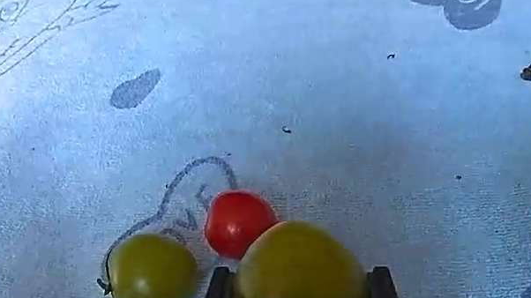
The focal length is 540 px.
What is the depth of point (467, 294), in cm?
18.8
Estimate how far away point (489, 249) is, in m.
0.20
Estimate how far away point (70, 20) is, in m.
0.42
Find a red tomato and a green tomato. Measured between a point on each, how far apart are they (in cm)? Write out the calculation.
Red tomato: pixel (241, 218), depth ~ 21.0 cm
Green tomato: pixel (153, 270), depth ~ 19.4 cm
Offset in the image plane ~ 3.7 cm
Depth offset = 21.0 - 19.4 = 1.6 cm
Total distance = sqrt(offset in the image plane**2 + depth offset**2) = sqrt(3.7**2 + 1.6**2) = 4.0 cm
